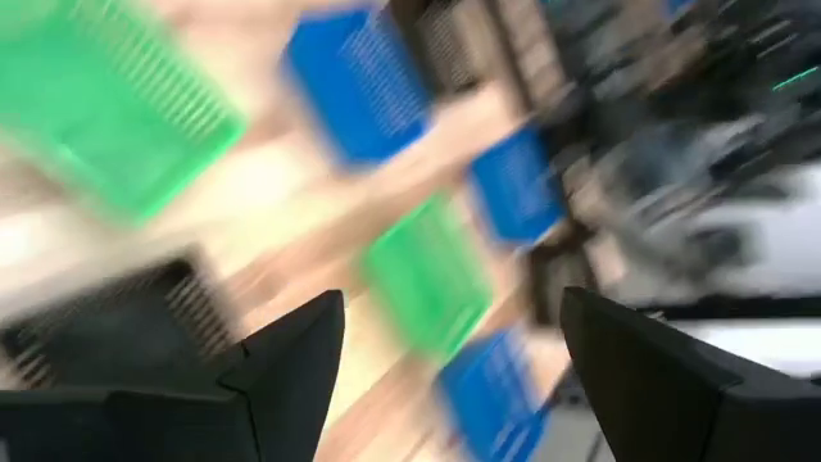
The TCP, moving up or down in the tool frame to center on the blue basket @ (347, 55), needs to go 0.08 metres up.
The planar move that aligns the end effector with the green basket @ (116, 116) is 0.23 metres left and 0.03 metres up.
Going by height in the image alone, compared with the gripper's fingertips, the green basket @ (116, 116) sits higher.
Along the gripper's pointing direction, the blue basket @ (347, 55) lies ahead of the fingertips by 0.39 metres.
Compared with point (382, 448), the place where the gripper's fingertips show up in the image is higher.
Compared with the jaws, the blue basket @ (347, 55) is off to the left.
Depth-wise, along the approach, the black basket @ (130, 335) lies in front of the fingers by 0.15 metres.
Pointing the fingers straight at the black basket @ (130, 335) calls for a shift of 0.21 metres left and 0.11 metres down.
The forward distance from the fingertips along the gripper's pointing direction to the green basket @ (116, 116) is 0.22 metres.
